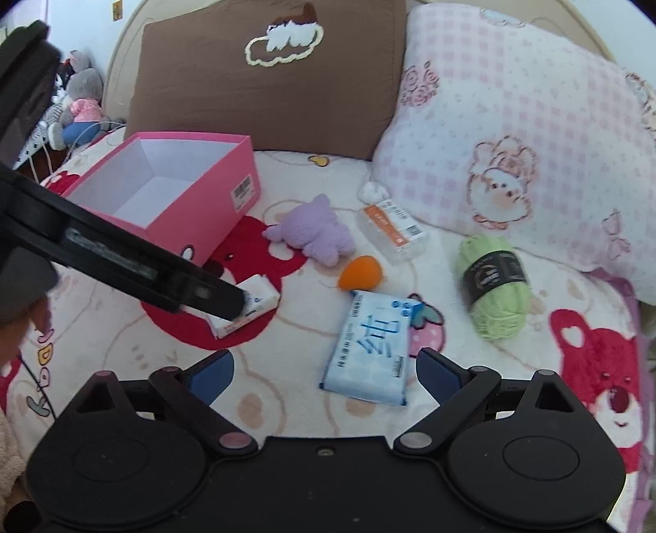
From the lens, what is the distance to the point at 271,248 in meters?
0.350

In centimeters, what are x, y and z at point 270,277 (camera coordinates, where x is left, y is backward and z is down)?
(5.6, -32.5, -1.1)

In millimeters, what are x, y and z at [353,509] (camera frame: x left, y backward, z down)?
(-5, -41, 37)

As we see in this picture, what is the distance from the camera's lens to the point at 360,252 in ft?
1.123

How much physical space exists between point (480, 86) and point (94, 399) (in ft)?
1.432

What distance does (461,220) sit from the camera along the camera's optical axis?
341mm

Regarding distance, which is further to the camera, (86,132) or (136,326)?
(86,132)

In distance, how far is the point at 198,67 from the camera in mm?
394

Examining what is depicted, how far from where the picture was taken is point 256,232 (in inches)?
14.39

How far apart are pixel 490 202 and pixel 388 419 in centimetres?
26.8

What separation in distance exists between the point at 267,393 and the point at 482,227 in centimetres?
30.4

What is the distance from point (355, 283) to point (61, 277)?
1.374 ft

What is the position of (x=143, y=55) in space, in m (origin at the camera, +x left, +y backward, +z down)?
(0.384, -0.430, -0.496)

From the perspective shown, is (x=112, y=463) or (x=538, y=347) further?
(x=538, y=347)

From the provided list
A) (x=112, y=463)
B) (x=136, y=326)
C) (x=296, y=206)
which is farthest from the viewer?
(x=296, y=206)

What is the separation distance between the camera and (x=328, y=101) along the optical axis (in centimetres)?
38.0

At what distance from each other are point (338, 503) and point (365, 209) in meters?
0.331

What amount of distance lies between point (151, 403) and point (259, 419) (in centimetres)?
17.1

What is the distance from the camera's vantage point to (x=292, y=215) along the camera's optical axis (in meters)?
0.345

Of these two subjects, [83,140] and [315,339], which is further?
[83,140]

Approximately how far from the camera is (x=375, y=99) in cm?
36.4

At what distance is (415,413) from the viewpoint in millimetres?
226

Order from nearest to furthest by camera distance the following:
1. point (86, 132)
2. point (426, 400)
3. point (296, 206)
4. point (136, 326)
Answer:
point (426, 400) → point (136, 326) → point (296, 206) → point (86, 132)
